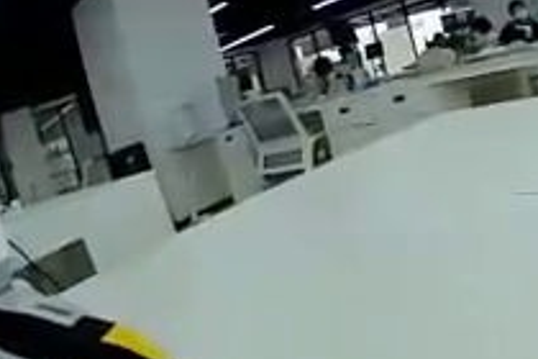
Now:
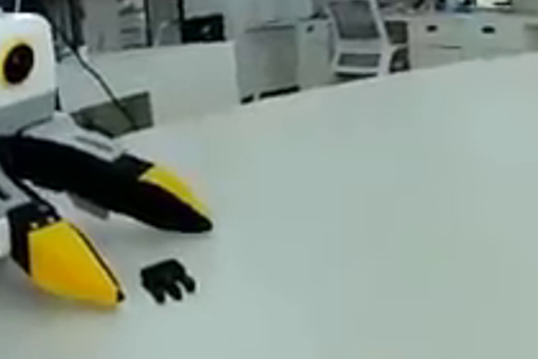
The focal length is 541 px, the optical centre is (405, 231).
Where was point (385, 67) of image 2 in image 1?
[309, 161]
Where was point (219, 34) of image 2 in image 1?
[144, 162]
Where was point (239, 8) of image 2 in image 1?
[157, 132]
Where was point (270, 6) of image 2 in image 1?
[186, 123]
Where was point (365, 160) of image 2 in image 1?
[266, 288]
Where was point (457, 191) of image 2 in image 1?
[352, 305]
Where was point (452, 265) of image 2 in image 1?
out of view
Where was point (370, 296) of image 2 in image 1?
out of view
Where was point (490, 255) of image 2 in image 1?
out of view
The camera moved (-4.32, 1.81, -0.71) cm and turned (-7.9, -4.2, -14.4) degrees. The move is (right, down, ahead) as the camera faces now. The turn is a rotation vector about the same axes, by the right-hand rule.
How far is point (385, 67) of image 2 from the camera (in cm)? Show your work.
Match in image 1: (309, 161)
Lens distortion: too large to triangulate
Depth by eye: about 309.4 cm
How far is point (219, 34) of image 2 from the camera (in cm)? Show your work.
Match in image 1: (144, 162)
Lens distortion: too large to triangulate
Depth by eye: about 437.1 cm
